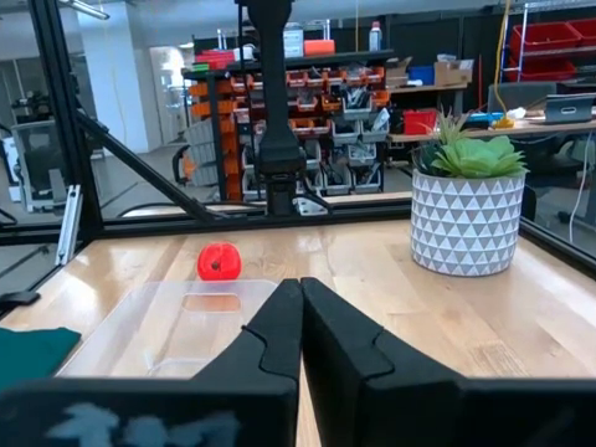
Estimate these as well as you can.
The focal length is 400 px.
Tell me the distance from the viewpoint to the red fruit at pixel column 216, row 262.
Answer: The camera is 52.3 cm from the red fruit at pixel column 216, row 262.
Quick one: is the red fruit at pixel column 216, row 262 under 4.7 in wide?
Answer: Yes.
